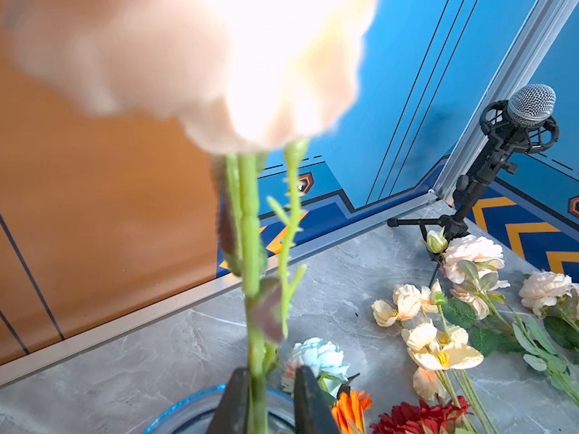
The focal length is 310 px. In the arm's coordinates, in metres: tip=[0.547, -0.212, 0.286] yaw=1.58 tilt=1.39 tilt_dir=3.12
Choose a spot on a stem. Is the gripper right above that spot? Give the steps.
Stem: at (257, 410)
Where the gripper would land: (274, 381)
Error right in the image ≈ -0.004 m
Error up in the image ≈ -0.006 m
Image right, in the arm's axes = (cos(yaw), sin(yaw)) = (cos(1.58), sin(1.58)) = (-0.009, 1.000)
Image up, in the arm's axes = (-sin(yaw), cos(yaw)) = (-1.000, -0.009)
Move = error right × image right + error up × image up = -0.004 × (-0.009, 1.000) + (-0.006) × (-1.000, -0.009) = (0.006, -0.004) m
Goal = tip + move = (0.547, -0.212) + (0.006, -0.004) = (0.553, -0.216) m
Distance to move = √(0.006² + (-0.004)²) = 0.007 m
Lined up (within 0.02 m)? 0.007 < 0.02, so yes
